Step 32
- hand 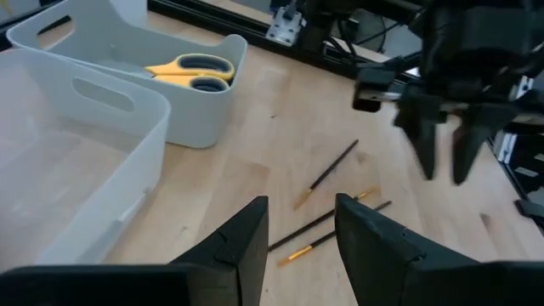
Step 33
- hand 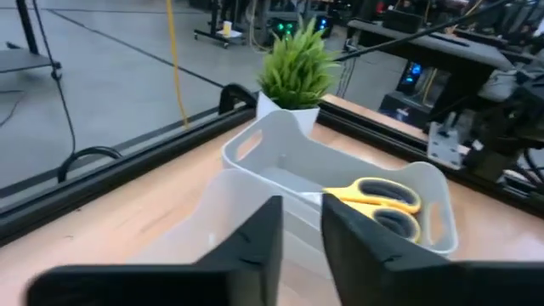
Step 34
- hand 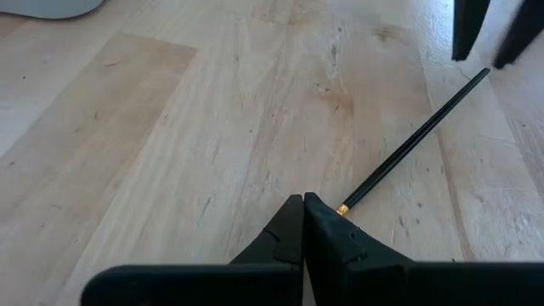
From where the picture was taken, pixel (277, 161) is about 5.3 inches away.
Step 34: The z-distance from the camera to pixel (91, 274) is 3.8 inches.
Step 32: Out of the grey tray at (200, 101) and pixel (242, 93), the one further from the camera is pixel (242, 93).
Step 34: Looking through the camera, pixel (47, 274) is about 3.8 inches away.
